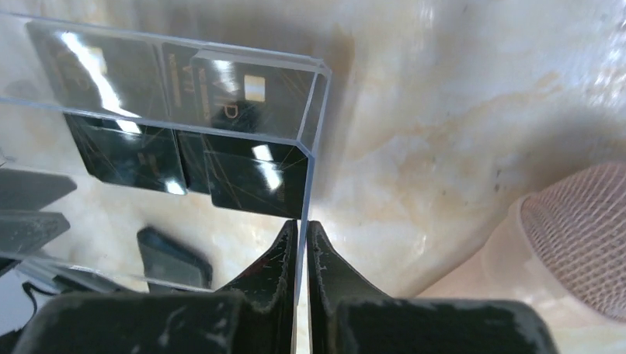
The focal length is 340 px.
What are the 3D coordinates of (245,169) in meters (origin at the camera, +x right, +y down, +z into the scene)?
(-0.034, -0.004, 0.172)

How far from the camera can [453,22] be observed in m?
0.120

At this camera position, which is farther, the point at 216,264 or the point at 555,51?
the point at 216,264

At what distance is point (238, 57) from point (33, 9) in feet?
0.576

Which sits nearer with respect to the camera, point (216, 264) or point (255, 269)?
point (255, 269)

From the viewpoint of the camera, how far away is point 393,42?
0.132 metres

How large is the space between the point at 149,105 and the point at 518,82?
0.536 ft

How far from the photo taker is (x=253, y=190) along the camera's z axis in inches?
6.99

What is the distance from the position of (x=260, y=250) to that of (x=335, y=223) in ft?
0.249

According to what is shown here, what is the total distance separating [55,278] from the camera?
0.528 m

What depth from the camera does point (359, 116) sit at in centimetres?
15.5

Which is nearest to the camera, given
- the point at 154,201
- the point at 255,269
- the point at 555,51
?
the point at 255,269

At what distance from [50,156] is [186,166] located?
242mm

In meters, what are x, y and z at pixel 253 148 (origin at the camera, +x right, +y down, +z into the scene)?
(-0.029, -0.014, 0.165)

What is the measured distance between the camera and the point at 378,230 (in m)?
0.185

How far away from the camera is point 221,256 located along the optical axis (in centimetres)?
27.7

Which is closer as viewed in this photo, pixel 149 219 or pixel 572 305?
pixel 572 305

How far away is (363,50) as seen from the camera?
0.139 meters

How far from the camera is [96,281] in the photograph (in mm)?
462

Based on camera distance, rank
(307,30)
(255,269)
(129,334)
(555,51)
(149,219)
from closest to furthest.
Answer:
(129,334) < (255,269) < (555,51) < (307,30) < (149,219)

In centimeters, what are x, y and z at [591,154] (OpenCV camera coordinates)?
(10.1, -0.8, 12.1)

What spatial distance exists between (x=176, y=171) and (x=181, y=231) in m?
0.119

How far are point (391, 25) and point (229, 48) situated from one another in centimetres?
7.9
